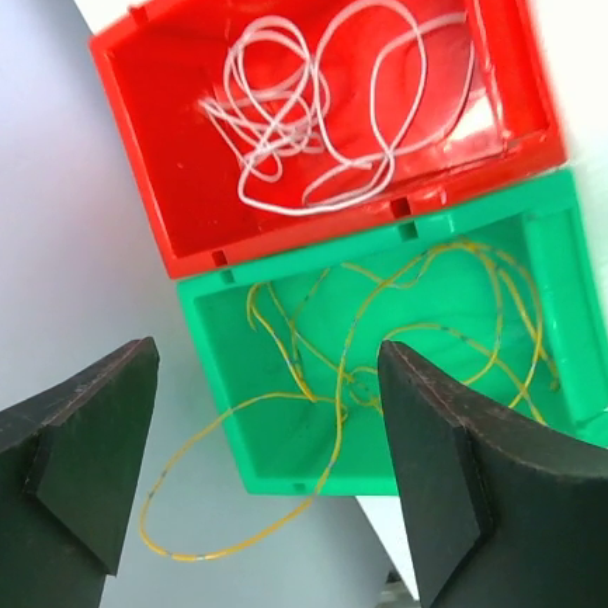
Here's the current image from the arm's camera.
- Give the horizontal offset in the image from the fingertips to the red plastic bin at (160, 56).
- 54 millimeters left
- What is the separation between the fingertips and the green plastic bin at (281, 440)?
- Approximately 169 millimeters
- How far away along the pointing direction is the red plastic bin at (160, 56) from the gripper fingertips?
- Approximately 168 millimeters
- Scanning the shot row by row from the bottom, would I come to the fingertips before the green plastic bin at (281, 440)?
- No
